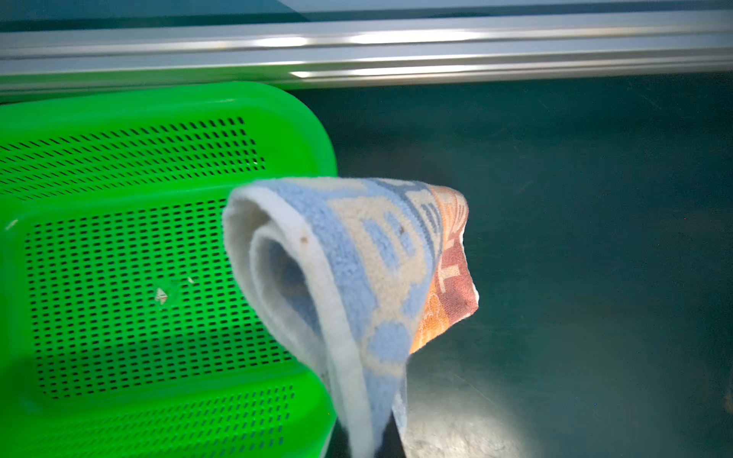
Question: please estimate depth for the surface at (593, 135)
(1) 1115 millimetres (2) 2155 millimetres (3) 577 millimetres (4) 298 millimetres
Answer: 4

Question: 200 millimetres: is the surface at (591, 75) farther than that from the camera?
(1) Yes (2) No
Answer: 1

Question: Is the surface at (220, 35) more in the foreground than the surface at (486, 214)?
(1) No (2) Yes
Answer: 2

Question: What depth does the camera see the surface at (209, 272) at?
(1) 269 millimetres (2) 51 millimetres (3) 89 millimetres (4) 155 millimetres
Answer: 1

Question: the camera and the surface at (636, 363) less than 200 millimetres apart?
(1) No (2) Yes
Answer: 1

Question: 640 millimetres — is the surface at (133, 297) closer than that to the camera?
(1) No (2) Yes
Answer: 2

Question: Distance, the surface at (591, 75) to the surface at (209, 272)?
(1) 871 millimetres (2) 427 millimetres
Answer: 2

